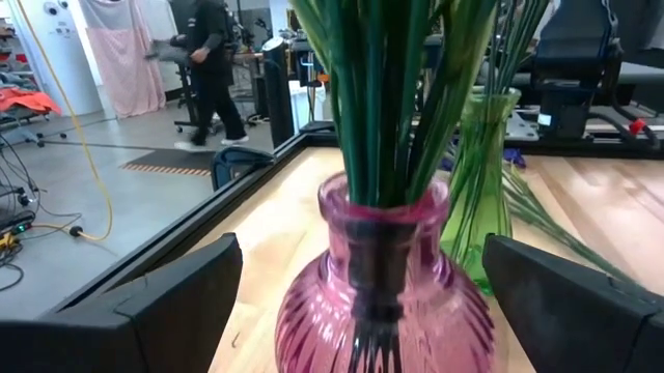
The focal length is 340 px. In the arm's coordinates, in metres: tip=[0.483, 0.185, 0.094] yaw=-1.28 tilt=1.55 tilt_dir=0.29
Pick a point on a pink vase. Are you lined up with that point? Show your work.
Pink vase: pixel (384, 312)
Going straight down, the gripper lands: below the picture
Error right in the picture: about 0.003 m
Error up in the picture: about -0.020 m (measured parallel to the ground, though from here the point appears above the landing spot)
Picture right, in the arm's axes = (cos(yaw), sin(yaw)) = (cos(-1.28), sin(-1.28)) = (0.287, -0.958)
Picture up, in the arm's axes = (-sin(yaw), cos(yaw)) = (0.958, 0.287)
Move = error right * picture right + error up * picture up = 0.003 * (0.287, -0.958) + (-0.020) * (0.958, 0.287) = (-0.018, -0.009) m
Goal = tip + move = (0.483, 0.185) + (-0.018, -0.009) = (0.465, 0.176) m
Distance to move = sqrt((-0.018)^2 + (-0.009)^2) = 0.02012 m
Lined up (within 0.02 m)? 0.02012 >= 0.02, so no
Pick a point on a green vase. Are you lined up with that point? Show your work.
Green vase: pixel (478, 219)
Going straight down, the gripper lands: below the picture
Error right in the picture: about 0.078 m
Error up in the picture: about 0.094 m
Picture right, in the arm's axes = (cos(yaw), sin(yaw)) = (cos(-1.28), sin(-1.28)) = (0.287, -0.958)
Picture up, in the arm's axes = (-sin(yaw), cos(yaw)) = (0.958, 0.287)
Move = error right * picture right + error up * picture up = 0.078 * (0.287, -0.958) + 0.094 * (0.958, 0.287) = (0.112, -0.048) m
Goal = tip + move = (0.483, 0.185) + (0.112, -0.048) = (0.595, 0.137) m
Distance to move = sqrt(0.112^2 + (-0.048)^2) = 0.122 m
Lined up (within 0.02 m)? 0.122 >= 0.02, so no
